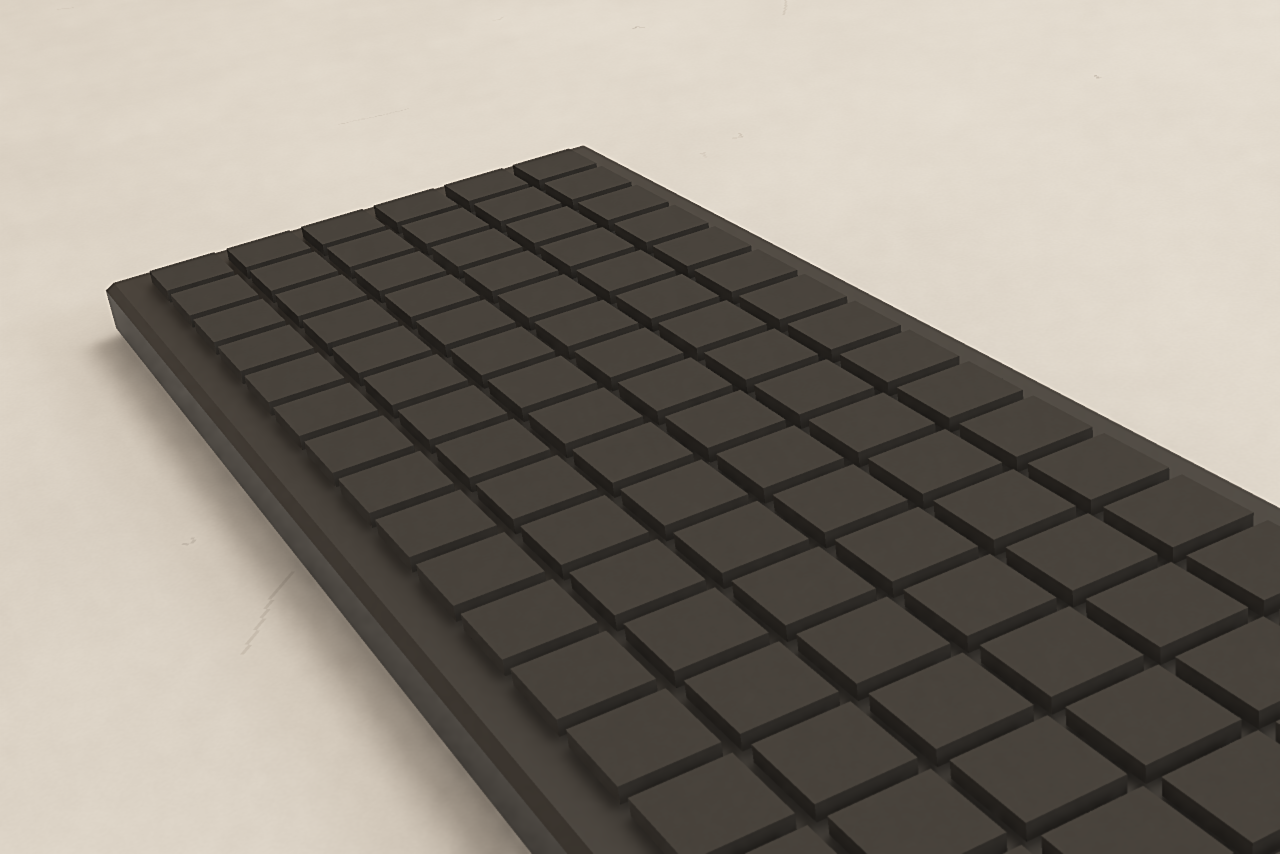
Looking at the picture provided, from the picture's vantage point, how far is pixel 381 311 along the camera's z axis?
416 millimetres

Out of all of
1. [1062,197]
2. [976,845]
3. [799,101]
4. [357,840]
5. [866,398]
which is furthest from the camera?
[799,101]

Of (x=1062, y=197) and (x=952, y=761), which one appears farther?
(x=1062, y=197)

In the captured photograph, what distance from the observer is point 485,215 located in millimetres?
464

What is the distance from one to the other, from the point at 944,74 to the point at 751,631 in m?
0.318

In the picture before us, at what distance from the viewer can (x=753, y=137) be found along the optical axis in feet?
1.767

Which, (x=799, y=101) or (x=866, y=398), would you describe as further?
(x=799, y=101)

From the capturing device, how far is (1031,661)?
0.889 ft

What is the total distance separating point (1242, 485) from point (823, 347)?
3.22 inches

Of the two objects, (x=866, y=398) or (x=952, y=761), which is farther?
(x=866, y=398)

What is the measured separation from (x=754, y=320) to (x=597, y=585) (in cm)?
9.9

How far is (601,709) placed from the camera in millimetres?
277

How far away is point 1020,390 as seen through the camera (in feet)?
1.131

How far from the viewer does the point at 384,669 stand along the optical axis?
322mm

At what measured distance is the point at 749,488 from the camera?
0.330 meters

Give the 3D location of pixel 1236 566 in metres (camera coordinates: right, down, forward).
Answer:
(0.088, 0.021, 0.286)

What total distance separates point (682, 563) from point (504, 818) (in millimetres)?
52

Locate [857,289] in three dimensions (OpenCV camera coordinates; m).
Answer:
(0.045, -0.028, 0.401)

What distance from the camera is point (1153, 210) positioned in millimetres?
455

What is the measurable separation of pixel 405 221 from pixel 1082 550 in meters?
0.222

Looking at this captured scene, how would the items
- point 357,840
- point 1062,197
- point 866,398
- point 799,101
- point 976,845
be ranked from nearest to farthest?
1. point 976,845
2. point 357,840
3. point 866,398
4. point 1062,197
5. point 799,101

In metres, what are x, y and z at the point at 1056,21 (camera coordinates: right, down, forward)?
(0.129, -0.125, 0.599)

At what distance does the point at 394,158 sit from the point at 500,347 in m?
0.188
